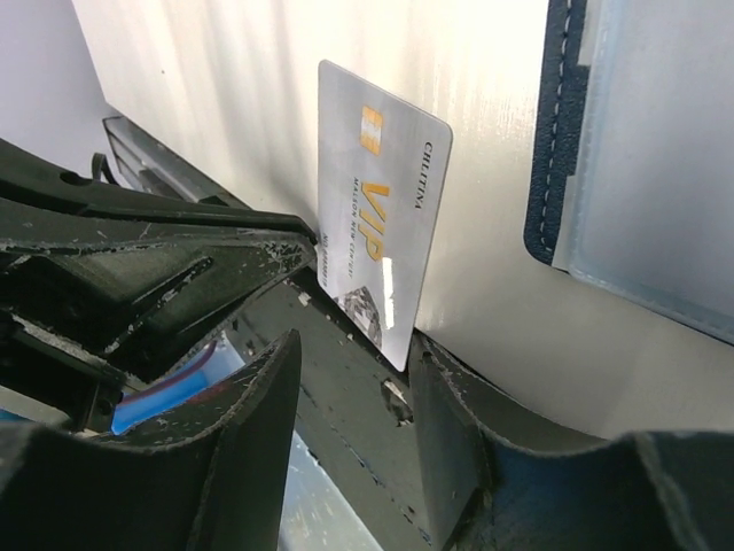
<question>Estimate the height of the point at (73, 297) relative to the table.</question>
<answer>80mm.</answer>
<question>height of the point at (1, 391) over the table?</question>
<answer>106mm.</answer>
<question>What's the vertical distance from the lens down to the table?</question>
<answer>72mm.</answer>
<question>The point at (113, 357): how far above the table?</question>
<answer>76mm.</answer>
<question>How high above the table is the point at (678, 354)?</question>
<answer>0mm.</answer>
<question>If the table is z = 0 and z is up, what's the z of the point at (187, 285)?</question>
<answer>46mm.</answer>
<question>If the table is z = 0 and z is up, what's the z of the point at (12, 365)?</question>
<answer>101mm.</answer>
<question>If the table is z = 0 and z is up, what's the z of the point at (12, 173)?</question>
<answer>82mm.</answer>
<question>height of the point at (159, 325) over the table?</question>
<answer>58mm.</answer>
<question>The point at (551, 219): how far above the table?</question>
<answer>0mm.</answer>
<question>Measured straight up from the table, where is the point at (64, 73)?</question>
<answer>24mm.</answer>
